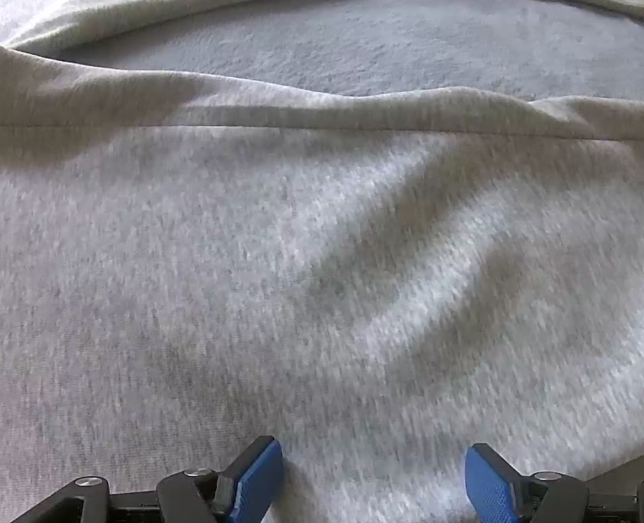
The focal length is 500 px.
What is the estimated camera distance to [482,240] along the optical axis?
207 millimetres

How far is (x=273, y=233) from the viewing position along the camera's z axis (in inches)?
7.68

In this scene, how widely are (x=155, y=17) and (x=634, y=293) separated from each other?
311 mm

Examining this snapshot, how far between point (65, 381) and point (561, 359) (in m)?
0.187

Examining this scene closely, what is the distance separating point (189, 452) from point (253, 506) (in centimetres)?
4.9

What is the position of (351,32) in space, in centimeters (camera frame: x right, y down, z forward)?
(1.5, -14.7, 29.6)

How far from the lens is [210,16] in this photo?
0.955 feet

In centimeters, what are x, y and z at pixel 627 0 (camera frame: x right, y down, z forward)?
(32.5, -31.0, 43.0)

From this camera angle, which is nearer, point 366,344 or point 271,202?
point 366,344

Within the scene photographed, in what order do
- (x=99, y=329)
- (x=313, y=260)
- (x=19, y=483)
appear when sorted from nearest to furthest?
(x=19, y=483), (x=99, y=329), (x=313, y=260)

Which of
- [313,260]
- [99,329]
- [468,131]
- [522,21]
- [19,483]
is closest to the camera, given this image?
[19,483]

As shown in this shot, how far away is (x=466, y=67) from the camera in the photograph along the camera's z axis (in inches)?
11.36

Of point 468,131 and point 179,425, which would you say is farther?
point 468,131

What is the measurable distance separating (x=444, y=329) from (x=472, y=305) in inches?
0.67

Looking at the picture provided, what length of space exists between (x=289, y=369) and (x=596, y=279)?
0.146 meters

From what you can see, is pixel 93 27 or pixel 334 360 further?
pixel 93 27

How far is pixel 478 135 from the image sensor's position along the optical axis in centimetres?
24.1

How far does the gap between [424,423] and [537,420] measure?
45 mm

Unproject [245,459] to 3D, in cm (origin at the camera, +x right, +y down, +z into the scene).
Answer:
(-2.0, 5.0, 12.1)

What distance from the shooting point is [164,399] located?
0.155 m

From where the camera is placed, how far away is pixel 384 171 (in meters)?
0.217

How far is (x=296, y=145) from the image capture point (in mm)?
217

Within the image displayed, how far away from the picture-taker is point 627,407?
0.172 meters
